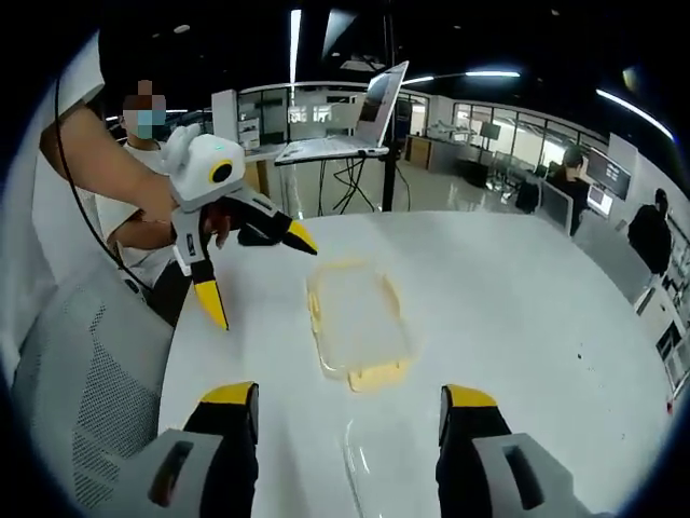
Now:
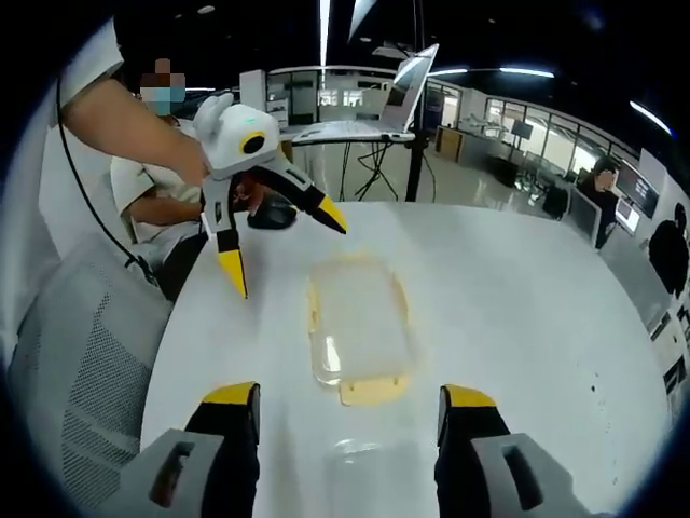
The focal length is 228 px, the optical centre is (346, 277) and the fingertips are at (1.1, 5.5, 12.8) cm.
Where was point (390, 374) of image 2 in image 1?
[391, 361]
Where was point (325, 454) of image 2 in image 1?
[337, 439]
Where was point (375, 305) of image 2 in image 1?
[369, 304]
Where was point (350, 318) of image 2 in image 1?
[348, 317]
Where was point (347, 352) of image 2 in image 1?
[348, 347]
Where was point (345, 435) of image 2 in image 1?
[354, 418]
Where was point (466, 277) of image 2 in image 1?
[448, 274]
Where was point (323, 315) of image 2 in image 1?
[323, 316]
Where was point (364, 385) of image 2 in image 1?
[371, 372]
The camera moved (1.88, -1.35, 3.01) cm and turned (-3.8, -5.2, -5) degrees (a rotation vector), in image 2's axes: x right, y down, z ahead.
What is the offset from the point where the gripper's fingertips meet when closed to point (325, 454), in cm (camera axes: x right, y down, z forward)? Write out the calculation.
In image 1: (337, 439)
Lens distortion: too large to triangulate
Depth ≈ 14.7 cm
Right of the camera ≈ -1.8 cm
Down from the camera ≈ 14.8 cm
Offset = (right, down, depth) − fingertips = (-1.8, 14.8, 14.7) − (1.1, 5.5, 12.8) = (-2.9, 9.3, 1.9) cm
Is that point where the fingertips would close? no
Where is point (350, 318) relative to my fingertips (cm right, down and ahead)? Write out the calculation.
In image 1: (348, 317)
Lens distortion: too large to triangulate
Depth ≈ 25.3 cm
Right of the camera ≈ 0.5 cm
Down from the camera ≈ 4.7 cm
Offset = (right, down, depth) − fingertips = (0.5, 4.7, 25.3) − (1.1, 5.5, 12.8) = (-0.6, -0.8, 12.5) cm
Is that point where the fingertips would close? no
